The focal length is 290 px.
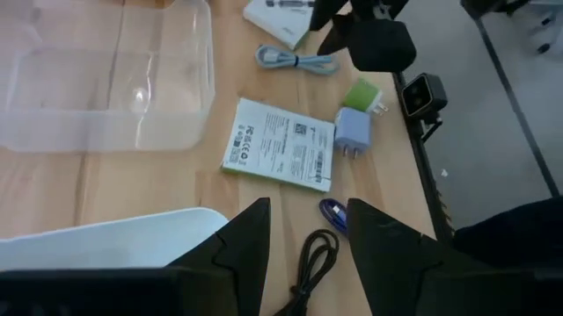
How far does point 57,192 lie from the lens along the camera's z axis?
0.25 m

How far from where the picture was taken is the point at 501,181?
5.376 ft

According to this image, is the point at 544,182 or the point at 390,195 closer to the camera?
the point at 390,195

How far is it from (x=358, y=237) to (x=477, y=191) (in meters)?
1.81

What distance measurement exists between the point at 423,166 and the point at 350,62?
180 millimetres

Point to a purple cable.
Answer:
(334, 213)

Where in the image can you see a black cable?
(308,264)

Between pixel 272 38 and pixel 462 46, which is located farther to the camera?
pixel 462 46

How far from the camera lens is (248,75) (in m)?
0.36

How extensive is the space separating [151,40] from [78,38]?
7.5 centimetres

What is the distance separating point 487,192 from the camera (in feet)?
5.19

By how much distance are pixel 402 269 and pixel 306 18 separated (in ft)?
1.35

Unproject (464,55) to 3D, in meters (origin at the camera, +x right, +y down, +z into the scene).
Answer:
(1.278, -0.748, 2.001)

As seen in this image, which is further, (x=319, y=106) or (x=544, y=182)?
(x=544, y=182)

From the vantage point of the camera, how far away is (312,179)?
0.30 m

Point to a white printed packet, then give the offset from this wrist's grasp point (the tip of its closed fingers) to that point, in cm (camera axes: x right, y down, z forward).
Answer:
(281, 153), offset (-1.2, -2.7, 19.1)

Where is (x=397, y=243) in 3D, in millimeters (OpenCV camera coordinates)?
(27, 20, 69)

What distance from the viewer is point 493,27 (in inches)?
88.49

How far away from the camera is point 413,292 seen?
0.06 meters

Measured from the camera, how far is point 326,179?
304 millimetres
